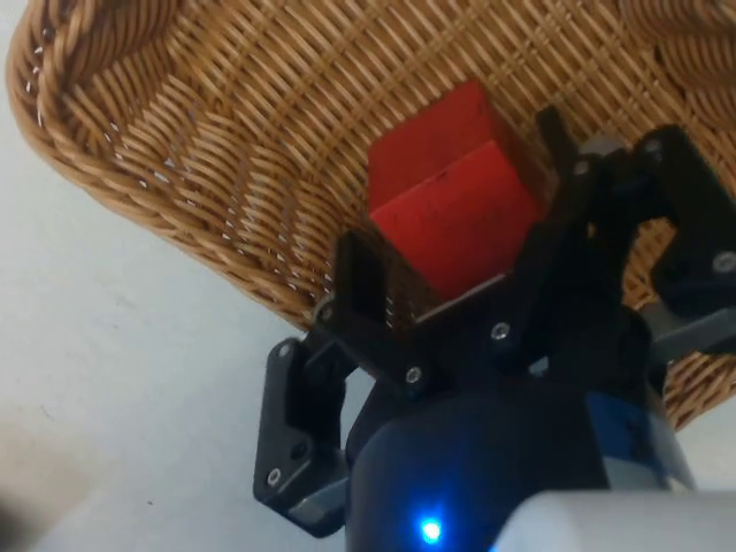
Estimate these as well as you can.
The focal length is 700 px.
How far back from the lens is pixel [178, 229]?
About 243 millimetres

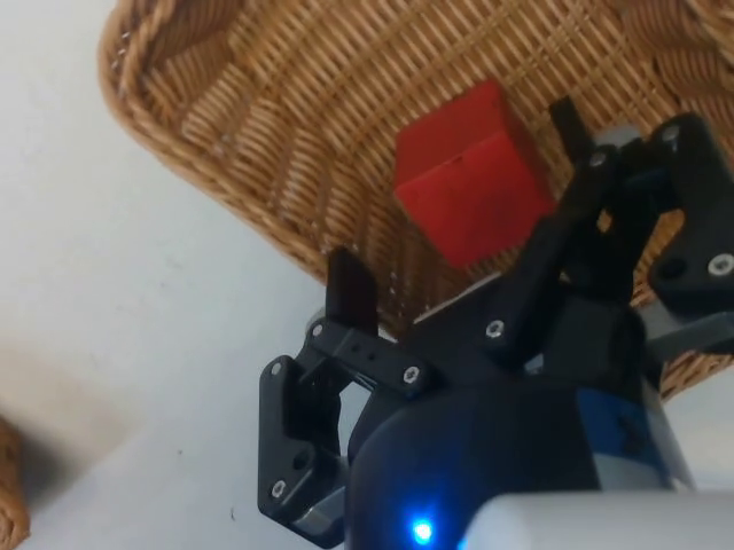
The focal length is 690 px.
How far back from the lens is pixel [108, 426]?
About 474 millimetres

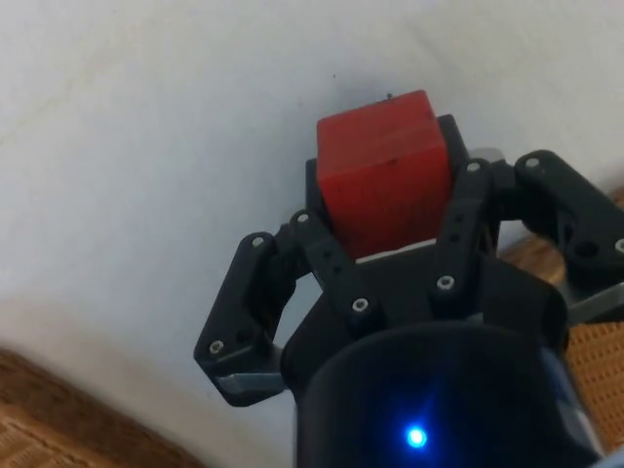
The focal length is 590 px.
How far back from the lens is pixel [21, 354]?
About 450 millimetres

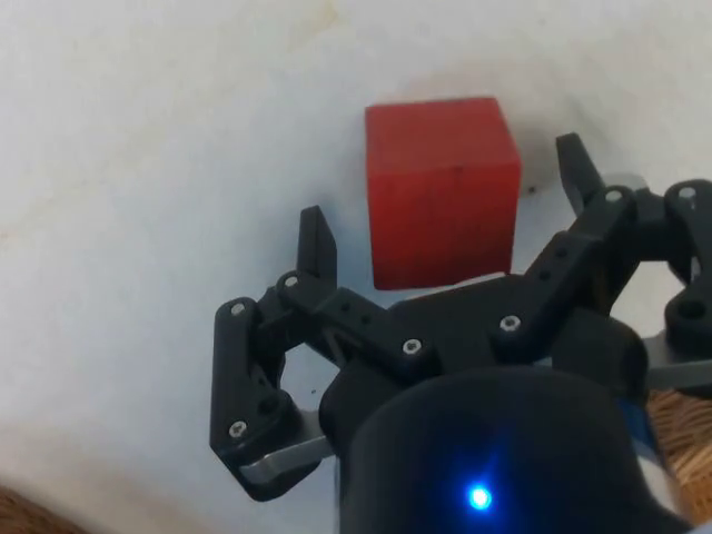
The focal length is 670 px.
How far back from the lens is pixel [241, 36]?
About 235 millimetres

